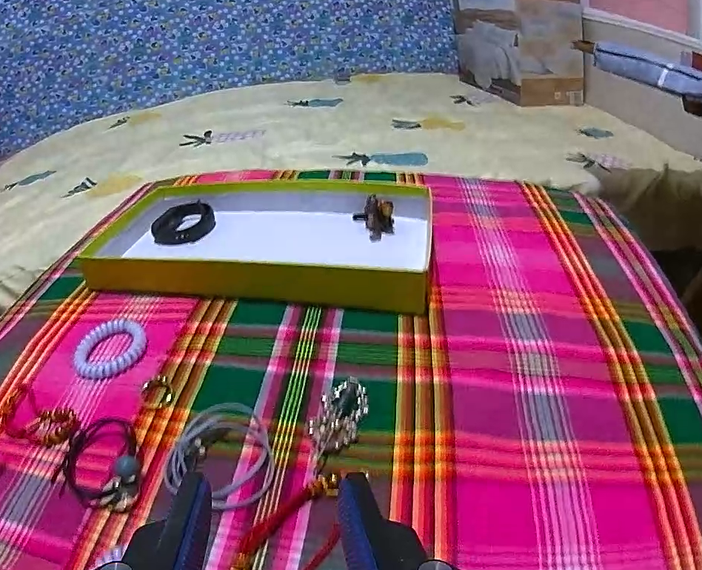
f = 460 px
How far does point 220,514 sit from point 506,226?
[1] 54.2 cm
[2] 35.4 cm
2

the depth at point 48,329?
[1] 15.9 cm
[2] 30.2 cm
2

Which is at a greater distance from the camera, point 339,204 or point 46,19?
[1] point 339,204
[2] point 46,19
2

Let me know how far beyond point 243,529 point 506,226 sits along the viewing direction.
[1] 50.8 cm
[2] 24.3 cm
2

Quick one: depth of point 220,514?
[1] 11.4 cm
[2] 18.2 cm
2

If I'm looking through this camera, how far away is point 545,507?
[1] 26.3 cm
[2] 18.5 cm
2

